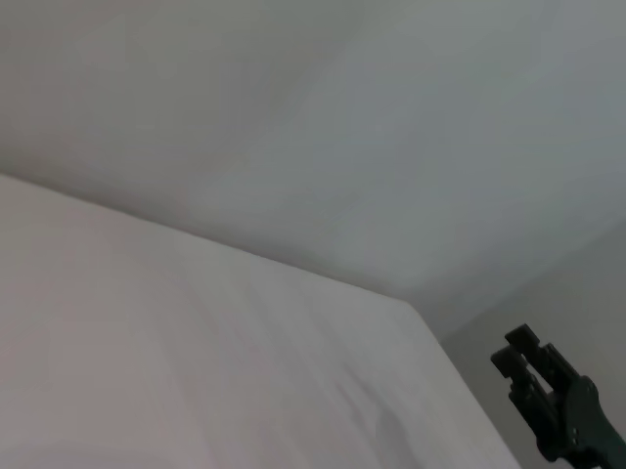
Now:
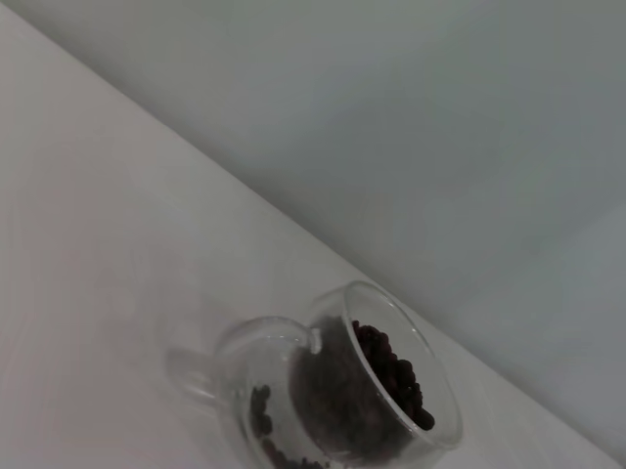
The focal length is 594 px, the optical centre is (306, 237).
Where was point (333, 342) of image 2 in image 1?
out of view
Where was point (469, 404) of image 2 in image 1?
[209, 324]
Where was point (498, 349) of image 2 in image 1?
[256, 228]
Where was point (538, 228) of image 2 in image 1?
[268, 70]
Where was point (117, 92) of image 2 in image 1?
out of view
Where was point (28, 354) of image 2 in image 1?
out of view
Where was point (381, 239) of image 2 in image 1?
[24, 117]
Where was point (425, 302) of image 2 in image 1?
[138, 193]
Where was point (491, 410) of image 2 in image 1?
[245, 317]
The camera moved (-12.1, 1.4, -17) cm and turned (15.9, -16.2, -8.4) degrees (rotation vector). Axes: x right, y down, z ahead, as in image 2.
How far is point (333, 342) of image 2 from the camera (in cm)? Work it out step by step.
Same point in image 1: out of view, so can't triangulate
Depth: about 26.4 cm
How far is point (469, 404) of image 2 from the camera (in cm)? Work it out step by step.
Same point in image 1: (209, 324)
Lens distortion: small
Corrected for the turn = (209, 324) rotated by (-15.9, 16.2, 8.4) degrees = (352, 499)
Disparity in x = 352 - 469 = -117 px
Pixels from centre = 352 - 306 = 46 px
Depth = (focal length * move right - pixels from centre * move ahead) / disparity = (594 * (-12.1) - 46 * (-17)) / (-117) = (-7187.4 - (-782)) / (-117) = -6405.4 / (-117) = 54.7 cm
